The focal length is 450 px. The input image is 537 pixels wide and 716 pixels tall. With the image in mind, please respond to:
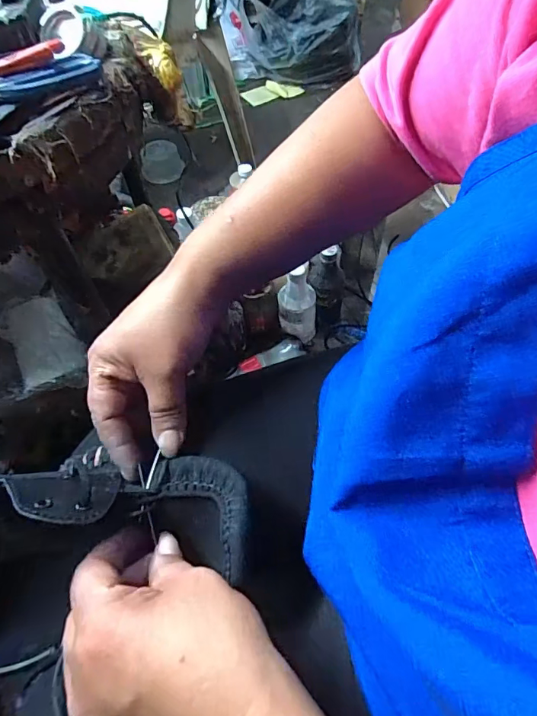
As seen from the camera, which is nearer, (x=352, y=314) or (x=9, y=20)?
(x=9, y=20)

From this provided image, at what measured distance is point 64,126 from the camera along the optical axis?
0.33 m

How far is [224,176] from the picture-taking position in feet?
3.76

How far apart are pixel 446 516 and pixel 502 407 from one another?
1.81 inches

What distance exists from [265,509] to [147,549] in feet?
0.24

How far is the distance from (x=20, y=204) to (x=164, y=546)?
0.26 m

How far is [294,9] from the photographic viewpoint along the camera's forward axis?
1.25 m

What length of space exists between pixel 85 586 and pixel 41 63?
364 mm

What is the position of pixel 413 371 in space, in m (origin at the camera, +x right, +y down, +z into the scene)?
(0.053, 0.003, 0.160)

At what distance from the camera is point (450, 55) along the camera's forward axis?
206mm

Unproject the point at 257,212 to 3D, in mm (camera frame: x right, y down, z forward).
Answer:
(-7, -96, 278)

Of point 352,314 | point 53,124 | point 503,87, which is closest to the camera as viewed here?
point 503,87

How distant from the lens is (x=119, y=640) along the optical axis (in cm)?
21.2

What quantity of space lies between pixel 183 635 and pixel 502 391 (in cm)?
16.5

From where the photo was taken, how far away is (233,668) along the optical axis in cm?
20.2

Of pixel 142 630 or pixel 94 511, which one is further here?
pixel 94 511

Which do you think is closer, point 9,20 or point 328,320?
point 9,20

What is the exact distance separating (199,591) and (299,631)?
0.266 feet

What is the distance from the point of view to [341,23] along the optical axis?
50.69 inches

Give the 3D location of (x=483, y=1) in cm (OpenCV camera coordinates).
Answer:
(10.2, -16.9, 18.2)

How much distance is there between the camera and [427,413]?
16.3 cm

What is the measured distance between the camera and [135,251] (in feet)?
1.85

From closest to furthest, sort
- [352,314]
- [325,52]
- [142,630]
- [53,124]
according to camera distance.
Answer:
1. [142,630]
2. [53,124]
3. [352,314]
4. [325,52]
